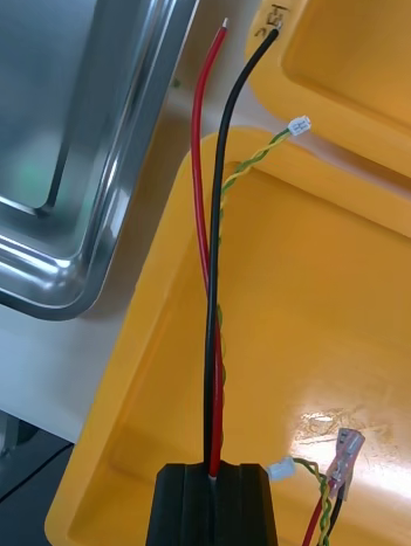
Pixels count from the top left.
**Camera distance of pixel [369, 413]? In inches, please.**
12.4 in, roughly.

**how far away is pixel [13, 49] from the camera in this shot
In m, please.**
Roughly 0.259 m from the viewpoint.

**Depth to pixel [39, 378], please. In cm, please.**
Depth: 35.4 cm.

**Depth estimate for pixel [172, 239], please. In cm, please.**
I'd say 21.8 cm.

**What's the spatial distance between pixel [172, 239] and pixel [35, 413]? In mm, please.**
~229 mm

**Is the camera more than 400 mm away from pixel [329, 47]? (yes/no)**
No.

